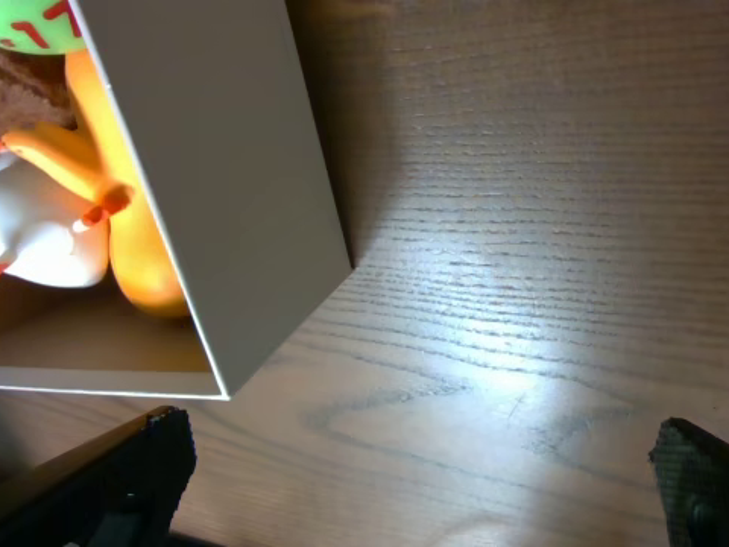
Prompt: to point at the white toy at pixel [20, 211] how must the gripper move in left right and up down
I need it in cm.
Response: Shift it 15.5 cm left and 1.4 cm up.

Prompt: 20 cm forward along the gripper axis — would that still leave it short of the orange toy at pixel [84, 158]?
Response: no

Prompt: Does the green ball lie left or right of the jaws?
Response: It's left for the green ball.

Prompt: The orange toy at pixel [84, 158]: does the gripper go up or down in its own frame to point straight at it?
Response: The gripper should go up.

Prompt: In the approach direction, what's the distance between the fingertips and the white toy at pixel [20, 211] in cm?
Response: Looks like 10.9 cm.

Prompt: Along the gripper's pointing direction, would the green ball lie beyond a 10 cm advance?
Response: no

